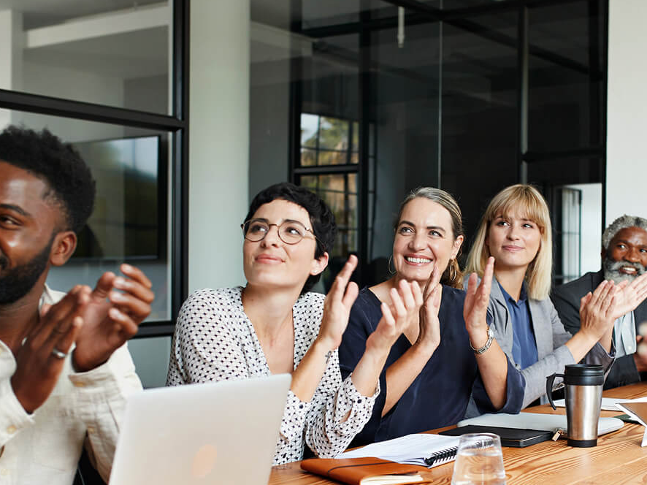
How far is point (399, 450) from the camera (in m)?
1.847
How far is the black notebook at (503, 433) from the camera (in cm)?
210.5
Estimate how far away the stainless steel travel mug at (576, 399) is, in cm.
205.3
